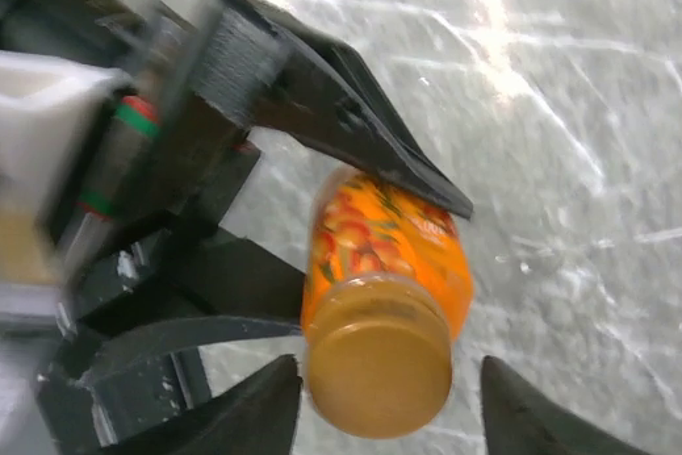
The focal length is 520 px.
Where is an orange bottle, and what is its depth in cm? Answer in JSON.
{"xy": [389, 284], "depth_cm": 13.9}
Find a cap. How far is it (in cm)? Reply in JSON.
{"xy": [377, 372], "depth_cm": 13.3}
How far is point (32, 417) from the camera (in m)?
0.432
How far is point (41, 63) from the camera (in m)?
0.102
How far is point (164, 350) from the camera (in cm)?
16.6
